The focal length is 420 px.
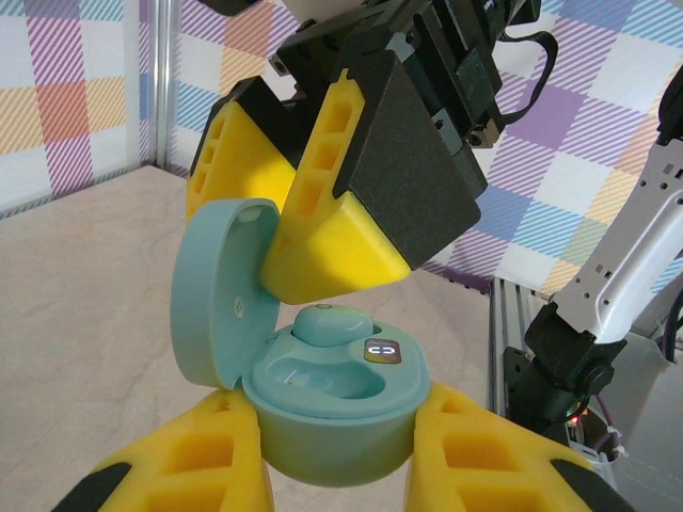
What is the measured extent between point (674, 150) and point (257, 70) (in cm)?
65.7

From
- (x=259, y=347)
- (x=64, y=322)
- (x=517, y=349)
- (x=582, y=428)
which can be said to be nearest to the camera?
(x=259, y=347)

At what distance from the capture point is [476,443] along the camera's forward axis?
6.9 cm

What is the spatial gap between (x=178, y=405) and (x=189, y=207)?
1.013 feet

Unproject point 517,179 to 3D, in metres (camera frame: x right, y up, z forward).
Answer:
(0.311, 0.133, 0.715)

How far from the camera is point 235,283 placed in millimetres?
95

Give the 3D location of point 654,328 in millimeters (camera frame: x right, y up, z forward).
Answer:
(564, -125, 732)

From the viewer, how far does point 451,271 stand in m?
0.82

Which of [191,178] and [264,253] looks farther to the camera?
[191,178]

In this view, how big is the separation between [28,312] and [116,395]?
160 mm

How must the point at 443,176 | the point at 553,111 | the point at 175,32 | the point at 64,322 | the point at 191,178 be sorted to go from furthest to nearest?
the point at 175,32 → the point at 553,111 → the point at 64,322 → the point at 191,178 → the point at 443,176

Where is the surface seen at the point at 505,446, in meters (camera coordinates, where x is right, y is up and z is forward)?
(0.027, -0.030, 0.066)

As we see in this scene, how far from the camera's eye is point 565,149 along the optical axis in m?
0.67

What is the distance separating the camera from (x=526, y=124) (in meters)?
0.67

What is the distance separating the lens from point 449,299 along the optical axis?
0.70 meters

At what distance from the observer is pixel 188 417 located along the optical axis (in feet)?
0.24

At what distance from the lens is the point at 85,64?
666mm

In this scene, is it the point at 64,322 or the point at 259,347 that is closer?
the point at 259,347

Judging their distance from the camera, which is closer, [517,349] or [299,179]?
[299,179]

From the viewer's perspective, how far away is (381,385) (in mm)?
83

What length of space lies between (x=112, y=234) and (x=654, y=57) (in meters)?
0.83

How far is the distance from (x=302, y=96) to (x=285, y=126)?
0.02 meters

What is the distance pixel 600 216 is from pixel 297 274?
74.5 cm
